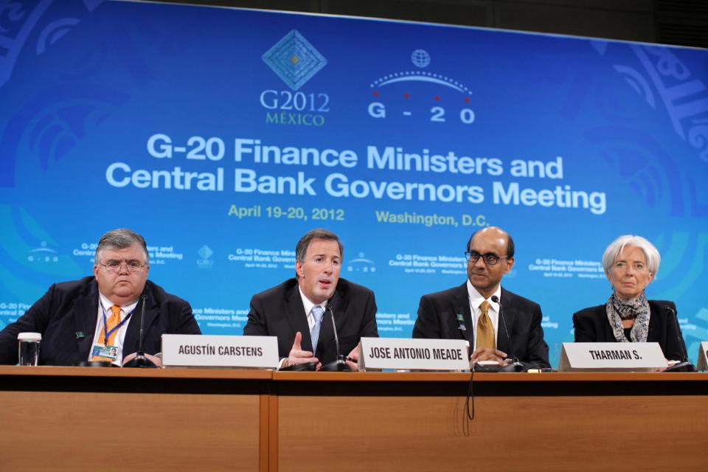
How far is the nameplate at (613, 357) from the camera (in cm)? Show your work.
Opposite edges: (559, 359), (667, 360)
Actual size parallel to the image plane ~ 34.0 cm
Size in pixels = sqrt((667 - 559)**2 + (360 - 359)**2) = 108 px
Focal length ~ 730 px
Depth = focal length * actual size / size in pixels = 730 * 34.0 / 108 = 229.8 cm
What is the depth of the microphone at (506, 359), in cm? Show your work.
Opposite edges: (495, 298), (520, 370)
Actual size parallel to the image plane ~ 24.6 cm
Size in pixels = sqrt((520 - 495)**2 + (370 - 298)**2) = 76 px
Depth = focal length * actual size / size in pixels = 730 * 24.6 / 76 = 236.3 cm
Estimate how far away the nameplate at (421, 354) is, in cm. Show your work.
Opposite edges: (360, 353), (470, 355)
Actual size parallel to the image plane ~ 32.9 cm
Size in pixels = sqrt((470 - 360)**2 + (355 - 353)**2) = 110 px
Depth = focal length * actual size / size in pixels = 730 * 32.9 / 110 = 218.3 cm
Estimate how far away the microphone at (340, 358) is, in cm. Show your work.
Opposite edges: (331, 306), (325, 371)
Actual size parallel to the image plane ~ 19.6 cm
Size in pixels = sqrt((331 - 325)**2 + (371 - 306)**2) = 65 px
Depth = focal length * actual size / size in pixels = 730 * 19.6 / 65 = 220.1 cm
